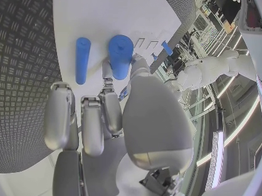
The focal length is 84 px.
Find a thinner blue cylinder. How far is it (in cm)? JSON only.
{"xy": [82, 59], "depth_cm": 7.6}
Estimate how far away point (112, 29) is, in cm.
9.4
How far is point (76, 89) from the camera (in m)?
0.132
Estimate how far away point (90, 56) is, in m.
0.103
